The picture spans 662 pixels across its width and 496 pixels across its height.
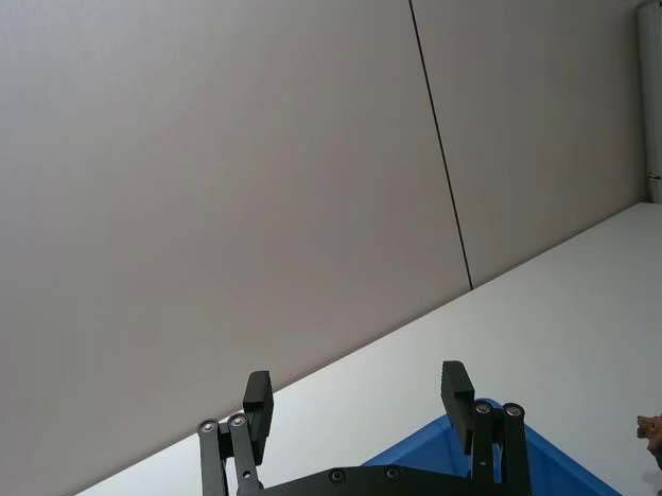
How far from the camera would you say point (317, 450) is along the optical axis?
0.461 metres

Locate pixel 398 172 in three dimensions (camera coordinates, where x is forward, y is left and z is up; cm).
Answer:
(59.9, -9.7, 10.9)

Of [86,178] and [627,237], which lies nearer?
[86,178]

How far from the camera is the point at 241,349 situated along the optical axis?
0.559 m

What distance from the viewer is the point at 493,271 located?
0.706 metres

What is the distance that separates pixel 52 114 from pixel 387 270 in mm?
456

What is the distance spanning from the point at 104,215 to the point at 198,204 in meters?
0.103

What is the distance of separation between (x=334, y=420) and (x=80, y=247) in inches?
13.82

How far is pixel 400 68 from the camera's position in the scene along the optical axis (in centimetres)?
57.2

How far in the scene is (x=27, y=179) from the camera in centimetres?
43.3

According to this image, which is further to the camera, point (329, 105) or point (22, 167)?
point (329, 105)

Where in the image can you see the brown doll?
(658, 430)

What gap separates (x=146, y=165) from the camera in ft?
1.557

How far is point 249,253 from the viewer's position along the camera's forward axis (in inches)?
21.22

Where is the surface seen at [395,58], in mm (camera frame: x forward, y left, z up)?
(566, -88, 260)

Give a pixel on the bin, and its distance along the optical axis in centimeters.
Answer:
(417, 454), 33.9 centimeters

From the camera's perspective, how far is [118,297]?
48.8 cm

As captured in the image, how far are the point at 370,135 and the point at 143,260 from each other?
33.3 centimetres

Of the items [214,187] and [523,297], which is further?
[523,297]
